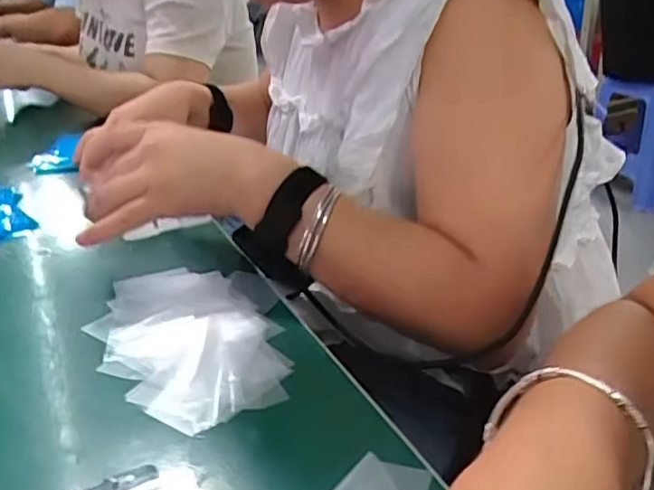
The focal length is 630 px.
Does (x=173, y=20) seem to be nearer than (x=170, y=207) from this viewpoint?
No

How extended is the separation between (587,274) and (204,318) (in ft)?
1.241

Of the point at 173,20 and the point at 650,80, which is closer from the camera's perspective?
the point at 173,20

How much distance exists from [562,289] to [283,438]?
0.349m

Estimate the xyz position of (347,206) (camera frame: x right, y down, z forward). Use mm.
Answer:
(14, -27, 441)

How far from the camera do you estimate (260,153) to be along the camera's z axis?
45.6 centimetres

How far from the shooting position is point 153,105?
26.56 inches

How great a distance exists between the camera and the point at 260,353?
1.265ft

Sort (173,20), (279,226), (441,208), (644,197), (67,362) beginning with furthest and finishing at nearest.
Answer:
(644,197), (173,20), (441,208), (279,226), (67,362)

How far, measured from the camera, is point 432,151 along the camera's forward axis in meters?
0.581

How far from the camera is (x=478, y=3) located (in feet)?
1.565

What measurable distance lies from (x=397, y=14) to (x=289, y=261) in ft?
0.632

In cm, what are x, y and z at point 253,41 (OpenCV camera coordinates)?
(-12.0, -33.3, 104.3)

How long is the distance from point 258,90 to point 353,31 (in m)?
0.278

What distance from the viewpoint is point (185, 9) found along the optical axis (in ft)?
2.930

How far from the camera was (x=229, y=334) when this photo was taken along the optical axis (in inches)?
15.95

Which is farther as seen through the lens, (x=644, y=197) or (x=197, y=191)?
(x=644, y=197)

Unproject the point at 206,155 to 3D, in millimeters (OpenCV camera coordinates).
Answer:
(-86, -63, 454)

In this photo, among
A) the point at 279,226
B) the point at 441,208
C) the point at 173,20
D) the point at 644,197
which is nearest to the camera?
the point at 279,226

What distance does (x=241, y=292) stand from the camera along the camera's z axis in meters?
0.453

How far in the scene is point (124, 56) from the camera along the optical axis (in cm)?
98.0

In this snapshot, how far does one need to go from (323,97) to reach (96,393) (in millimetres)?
396

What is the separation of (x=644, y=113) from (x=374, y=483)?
2203 millimetres
